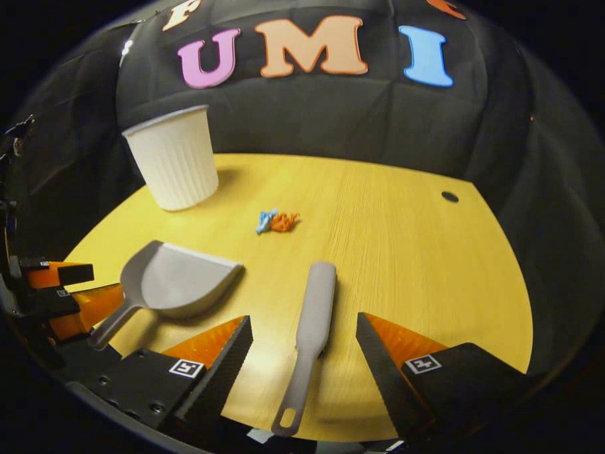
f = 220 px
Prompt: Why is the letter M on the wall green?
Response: It's not green; it's orange.

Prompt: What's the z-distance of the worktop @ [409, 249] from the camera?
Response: about 35.6 cm

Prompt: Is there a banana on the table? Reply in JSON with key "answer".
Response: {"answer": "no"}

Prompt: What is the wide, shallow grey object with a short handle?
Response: A dustpan

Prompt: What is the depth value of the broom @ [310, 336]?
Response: about 19.8 cm

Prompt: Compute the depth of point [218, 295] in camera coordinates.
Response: about 28.3 cm

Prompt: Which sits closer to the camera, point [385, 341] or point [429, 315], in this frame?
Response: point [385, 341]

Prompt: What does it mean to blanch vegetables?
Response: Boil briefly, then cool in ice water

